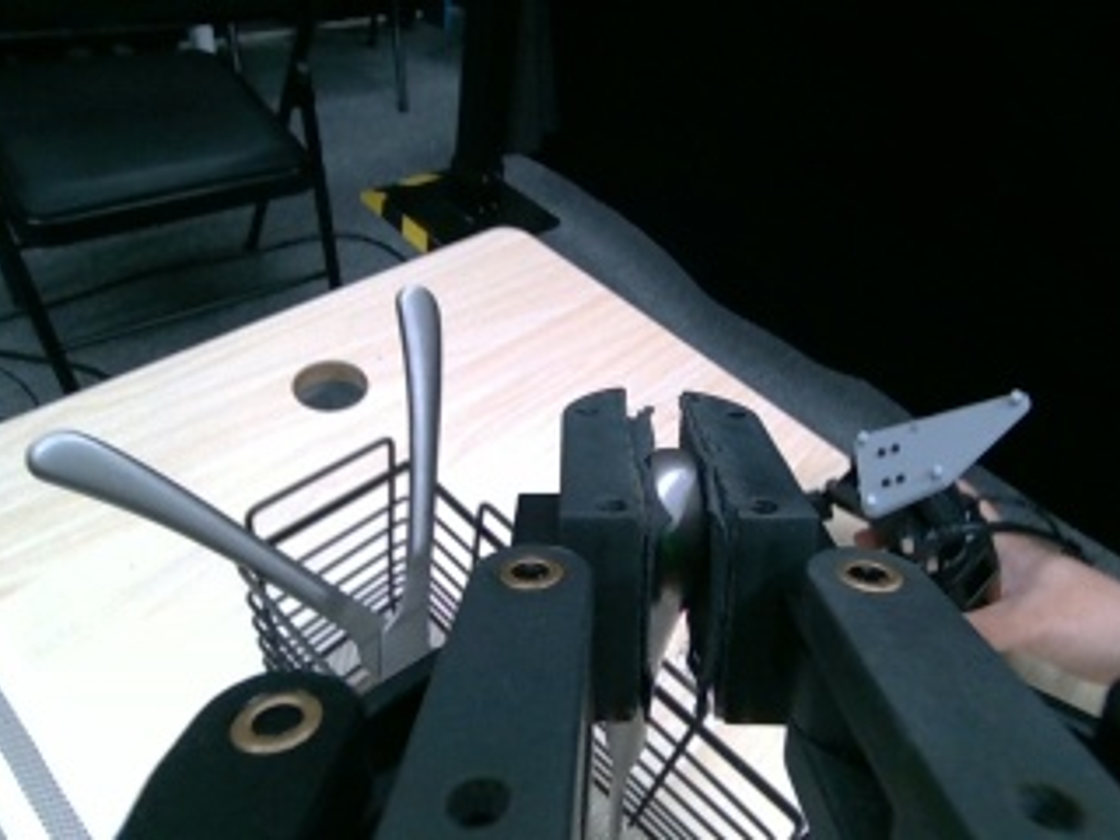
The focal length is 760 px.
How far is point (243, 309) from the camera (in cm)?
145.7
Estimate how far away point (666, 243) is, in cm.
162.7
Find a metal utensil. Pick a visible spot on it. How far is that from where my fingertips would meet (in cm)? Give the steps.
Where the fingertips would meet: pixel (656, 470), depth ≈ 11.4 cm
Metal utensil: pixel (75, 463), depth ≈ 23.4 cm
Forward = object depth − fingertip depth = 23.4 − 11.4 = 12.0 cm
Right of the fingertips ≈ -17.0 cm
Down from the fingertips ≈ 0.6 cm
Straight-line distance = √(forward² + right² + down²) = √(12.0² + (-17.0)² + 0.6²) = 20.8 cm
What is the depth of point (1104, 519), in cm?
119.5
